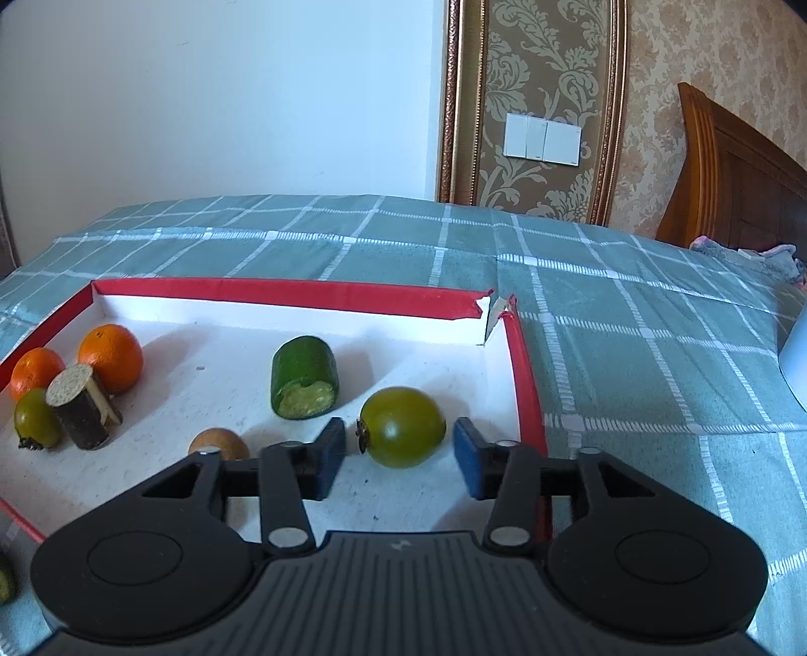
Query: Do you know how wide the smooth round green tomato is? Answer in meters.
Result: 0.032 metres
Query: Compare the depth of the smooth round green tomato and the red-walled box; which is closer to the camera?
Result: the smooth round green tomato
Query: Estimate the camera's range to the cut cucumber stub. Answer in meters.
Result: 0.165 metres
